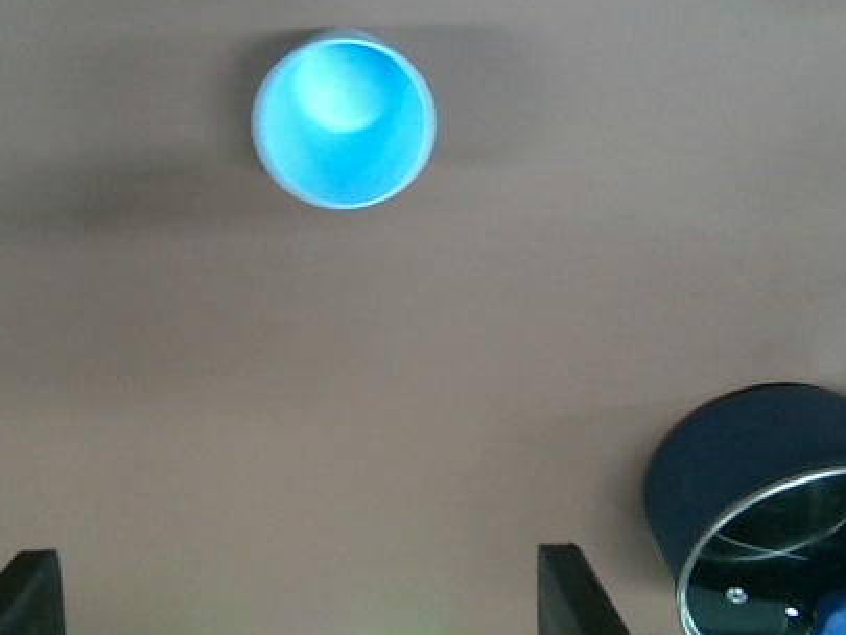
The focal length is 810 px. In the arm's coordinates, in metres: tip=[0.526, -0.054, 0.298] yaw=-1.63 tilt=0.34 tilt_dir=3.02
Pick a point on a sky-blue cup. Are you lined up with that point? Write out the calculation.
Sky-blue cup: pixel (343, 111)
Spot straight below the gripper: (340, 135)
Error right in the picture: about 0.001 m
Error up in the picture: about 0.010 m
Picture right, in the arm's axes = (cos(yaw), sin(yaw)) = (cos(-1.63), sin(-1.63)) = (-0.059, -0.998)
Picture up, in the arm's axes = (-sin(yaw), cos(yaw)) = (0.998, -0.059)
Move = error right * picture right + error up * picture up = 0.001 * (-0.059, -0.998) + 0.010 * (0.998, -0.059) = (0.010, -0.002) m
Target = tip + move = (0.526, -0.054) + (0.010, -0.002) = (0.536, -0.056) m
Length of the move = sqrt(0.010^2 + (-0.002)^2) = 0.010 m
Lined up (within 0.02 m)? 0.010 < 0.02, so yes
